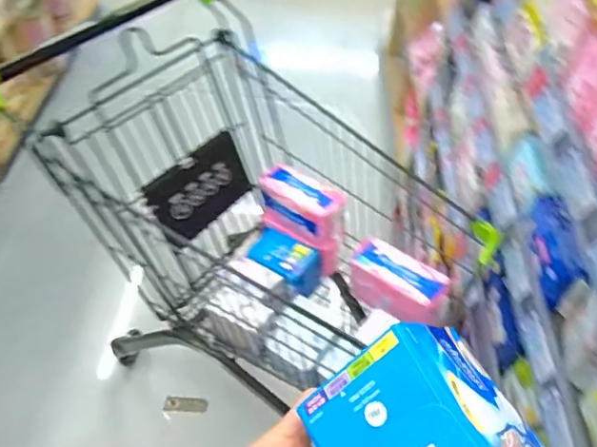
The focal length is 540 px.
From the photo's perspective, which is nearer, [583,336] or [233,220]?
[583,336]

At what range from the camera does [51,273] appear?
186.9 centimetres

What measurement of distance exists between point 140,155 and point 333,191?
38.7 cm

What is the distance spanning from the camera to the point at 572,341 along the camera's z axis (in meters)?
0.681

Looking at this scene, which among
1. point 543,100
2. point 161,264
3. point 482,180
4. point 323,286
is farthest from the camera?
point 323,286

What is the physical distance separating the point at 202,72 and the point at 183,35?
75 mm

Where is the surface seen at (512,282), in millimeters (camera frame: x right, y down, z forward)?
(328, 91, 804)

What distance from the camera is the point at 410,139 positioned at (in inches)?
72.32

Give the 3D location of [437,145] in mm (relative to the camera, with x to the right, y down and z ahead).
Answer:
(371, -210, 1411)

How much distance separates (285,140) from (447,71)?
1.658 feet

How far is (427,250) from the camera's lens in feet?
4.241

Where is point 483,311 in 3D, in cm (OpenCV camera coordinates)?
(34.8, 16.6, 99.3)

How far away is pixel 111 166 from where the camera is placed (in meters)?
0.982

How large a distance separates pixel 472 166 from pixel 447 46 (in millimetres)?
486

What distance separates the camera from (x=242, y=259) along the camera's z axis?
43.16 inches

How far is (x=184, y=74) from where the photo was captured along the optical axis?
1.043 m

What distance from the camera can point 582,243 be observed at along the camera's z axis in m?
0.598

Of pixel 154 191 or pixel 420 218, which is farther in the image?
pixel 420 218

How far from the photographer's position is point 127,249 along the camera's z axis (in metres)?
0.979

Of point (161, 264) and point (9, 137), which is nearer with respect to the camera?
point (161, 264)

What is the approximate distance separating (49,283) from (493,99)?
1.555m

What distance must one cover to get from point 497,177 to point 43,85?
1.961 meters

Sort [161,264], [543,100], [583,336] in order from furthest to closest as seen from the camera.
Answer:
1. [161,264]
2. [543,100]
3. [583,336]
